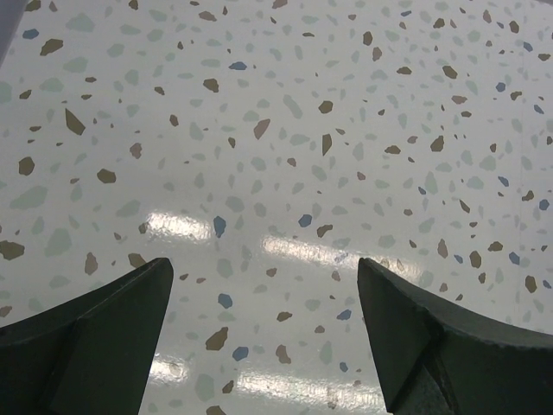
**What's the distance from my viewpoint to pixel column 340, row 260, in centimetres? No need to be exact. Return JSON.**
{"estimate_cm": 35}

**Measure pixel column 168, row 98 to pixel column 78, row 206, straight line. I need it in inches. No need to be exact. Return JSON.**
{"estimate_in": 6}

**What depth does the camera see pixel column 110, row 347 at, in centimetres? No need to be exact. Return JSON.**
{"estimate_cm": 9}

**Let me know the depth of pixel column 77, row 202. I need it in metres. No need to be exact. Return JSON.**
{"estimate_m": 0.33}

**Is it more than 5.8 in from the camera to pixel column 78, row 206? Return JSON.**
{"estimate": true}

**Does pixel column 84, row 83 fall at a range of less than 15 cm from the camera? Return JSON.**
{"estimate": false}

